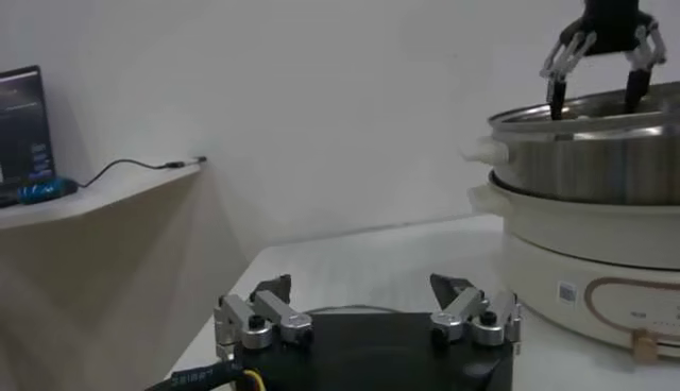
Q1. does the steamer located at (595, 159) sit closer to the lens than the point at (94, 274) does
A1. yes

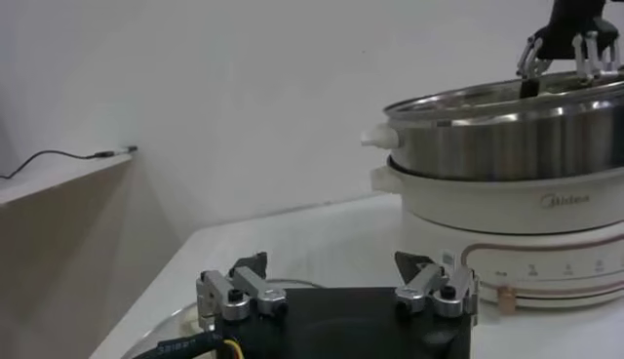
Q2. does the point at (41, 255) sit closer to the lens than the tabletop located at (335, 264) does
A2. no

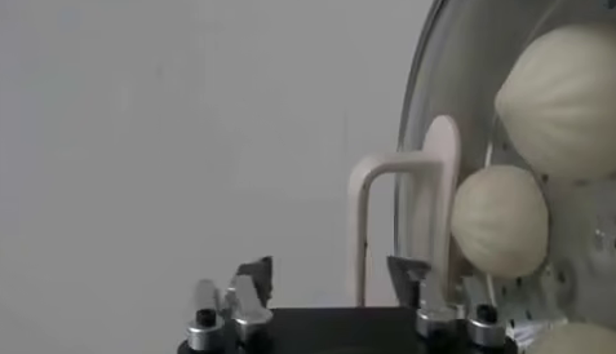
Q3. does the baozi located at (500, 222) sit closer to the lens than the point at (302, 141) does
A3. yes

